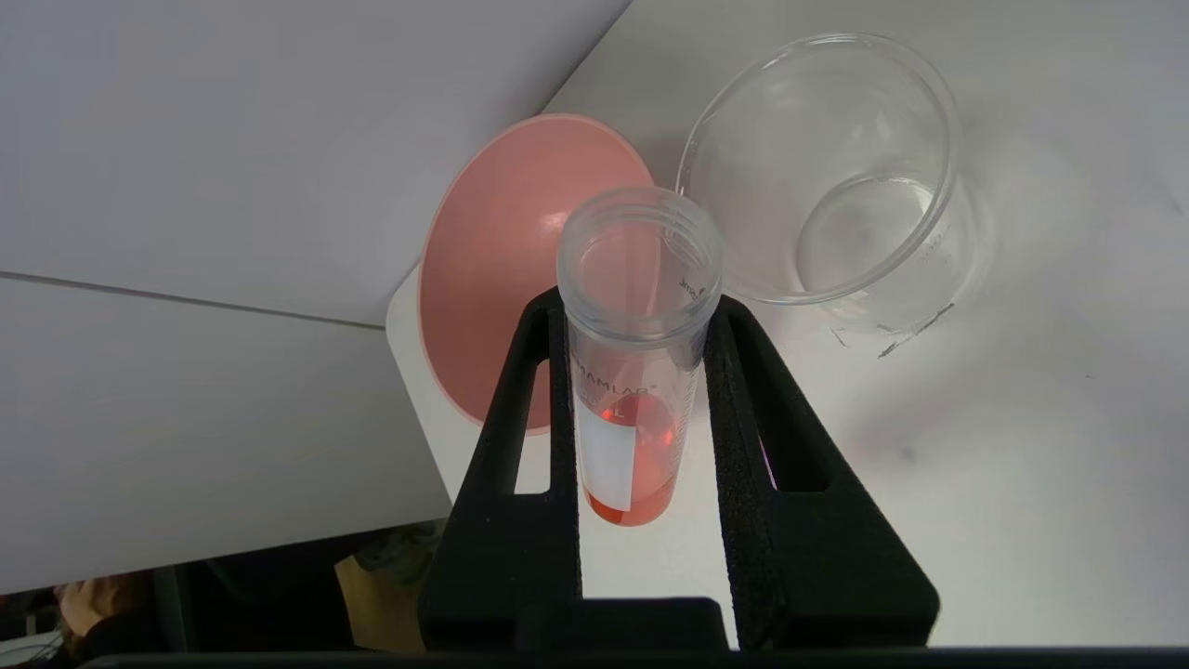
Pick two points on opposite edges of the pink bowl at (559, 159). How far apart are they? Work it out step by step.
Actual span ≈ 14.4 cm
Edge pixels: (427, 358), (595, 121)
Span in the image = √((595 - 427)² + (358 - 121)²) = 291 px
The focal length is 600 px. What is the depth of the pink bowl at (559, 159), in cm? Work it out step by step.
Depth = focal length · actual span / span in the image = 600 · 14.4 / 291 = 29.7 cm
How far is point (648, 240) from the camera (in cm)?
11.6
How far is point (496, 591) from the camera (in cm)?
6.7
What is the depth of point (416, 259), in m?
0.443
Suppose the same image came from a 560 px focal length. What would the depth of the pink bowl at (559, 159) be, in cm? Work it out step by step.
Depth = focal length · actual span / span in the image = 560 · 14.4 / 291 = 27.7 cm
